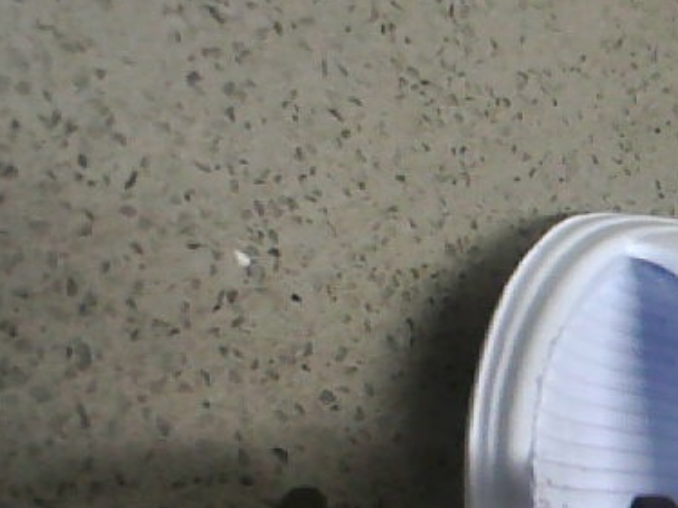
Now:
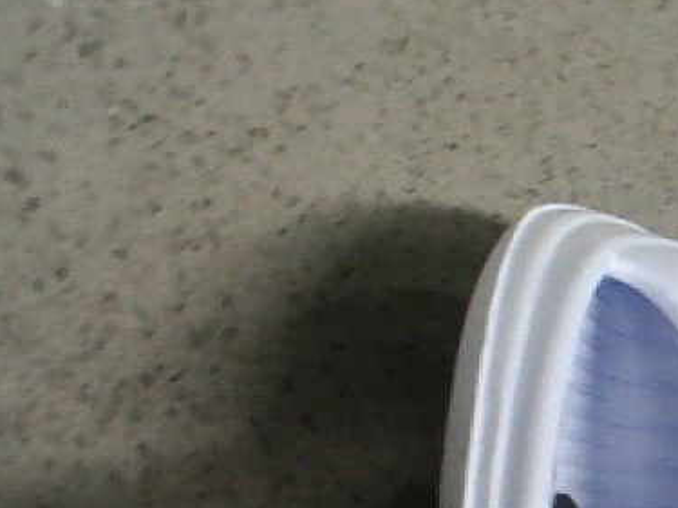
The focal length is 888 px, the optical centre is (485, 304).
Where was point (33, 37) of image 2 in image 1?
[349, 18]
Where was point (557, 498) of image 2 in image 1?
moved
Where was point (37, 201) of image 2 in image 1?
[344, 137]
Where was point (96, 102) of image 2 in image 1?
[388, 69]
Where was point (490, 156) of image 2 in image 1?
out of view
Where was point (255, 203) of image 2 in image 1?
[495, 158]
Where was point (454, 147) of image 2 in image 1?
[656, 133]
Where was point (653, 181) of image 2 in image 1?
out of view
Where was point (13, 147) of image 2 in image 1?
[331, 96]
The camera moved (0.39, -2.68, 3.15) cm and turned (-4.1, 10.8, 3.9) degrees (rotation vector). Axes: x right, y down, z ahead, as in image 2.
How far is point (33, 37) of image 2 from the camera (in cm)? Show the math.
In image 1: (349, 18)
Lens distortion: small
Corrected for the turn = (349, 18) rotated by (4.1, -10.8, -3.9) degrees = (141, -54)
Parallax in x = 141 - 33 = 108 px
Pixels from centre = 141 - 485 = -344 px
Depth = (focal length · move right - pixels from centre · move ahead) / parallax = (888 · 0.39 - (-344) · 3.15) / 108 = (346.32 - (-1083.6)) / 108 = 1429.92 / 108 = 13.2 cm
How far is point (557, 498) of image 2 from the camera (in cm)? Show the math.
In image 1: it moved, so can't triangulate
Depth by eye ≈ 11.2 cm
